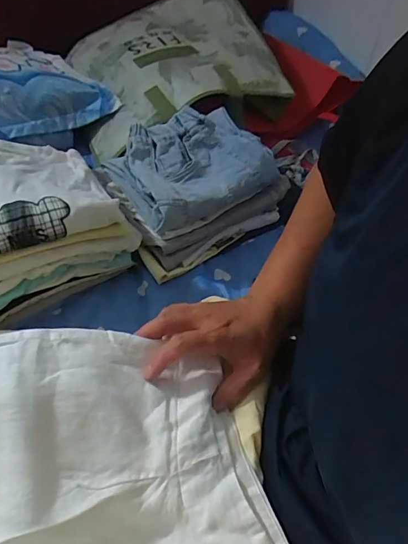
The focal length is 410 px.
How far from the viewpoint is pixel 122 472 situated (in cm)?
32.7

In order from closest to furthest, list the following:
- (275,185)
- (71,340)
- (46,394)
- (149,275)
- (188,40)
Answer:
(46,394)
(71,340)
(149,275)
(275,185)
(188,40)

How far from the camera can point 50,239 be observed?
1.690 ft

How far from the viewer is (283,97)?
3.198 feet

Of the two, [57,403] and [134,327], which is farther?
[134,327]

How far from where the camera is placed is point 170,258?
2.160ft

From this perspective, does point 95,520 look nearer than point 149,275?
Yes

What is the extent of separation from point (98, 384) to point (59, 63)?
829 mm

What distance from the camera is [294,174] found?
0.912 metres

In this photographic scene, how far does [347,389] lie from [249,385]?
14.8 cm

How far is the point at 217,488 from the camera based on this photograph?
0.329 metres

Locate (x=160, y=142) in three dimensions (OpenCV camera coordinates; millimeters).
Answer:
(-72, -215, 693)

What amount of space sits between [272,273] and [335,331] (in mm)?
172

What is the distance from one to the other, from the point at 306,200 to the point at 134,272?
1.060 ft

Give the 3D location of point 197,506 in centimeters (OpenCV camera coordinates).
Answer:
(-0.5, 18.6, 32.0)

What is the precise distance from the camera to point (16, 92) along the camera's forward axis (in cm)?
79.6

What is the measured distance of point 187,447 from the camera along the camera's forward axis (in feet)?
1.108

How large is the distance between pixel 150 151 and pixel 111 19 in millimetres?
575

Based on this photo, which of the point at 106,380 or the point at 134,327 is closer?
the point at 106,380

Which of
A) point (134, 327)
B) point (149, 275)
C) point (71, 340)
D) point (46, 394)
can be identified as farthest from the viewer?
point (149, 275)

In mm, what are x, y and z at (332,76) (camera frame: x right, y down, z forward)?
(339, -516, 1107)

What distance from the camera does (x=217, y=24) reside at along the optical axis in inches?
39.08

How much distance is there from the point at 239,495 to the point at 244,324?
0.144 metres
